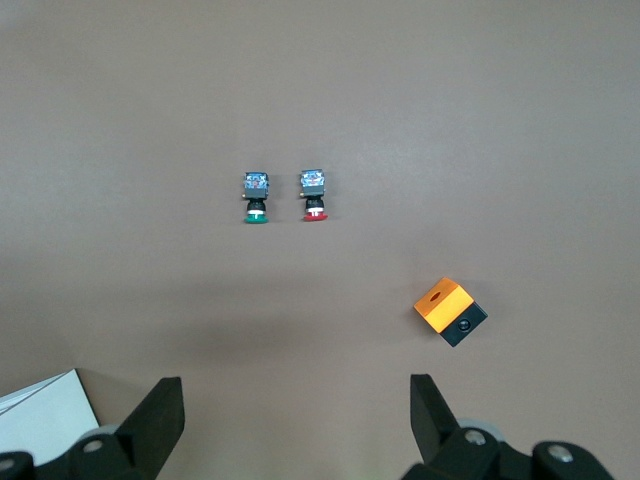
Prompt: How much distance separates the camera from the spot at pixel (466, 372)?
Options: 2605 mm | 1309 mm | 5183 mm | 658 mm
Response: 658 mm

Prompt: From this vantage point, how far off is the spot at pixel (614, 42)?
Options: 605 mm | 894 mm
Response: 605 mm

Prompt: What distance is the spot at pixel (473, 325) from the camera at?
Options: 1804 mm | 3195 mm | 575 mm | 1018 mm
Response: 575 mm

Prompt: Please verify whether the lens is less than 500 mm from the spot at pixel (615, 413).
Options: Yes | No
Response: No

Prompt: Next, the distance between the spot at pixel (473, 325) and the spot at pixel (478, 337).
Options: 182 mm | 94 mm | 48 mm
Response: 94 mm

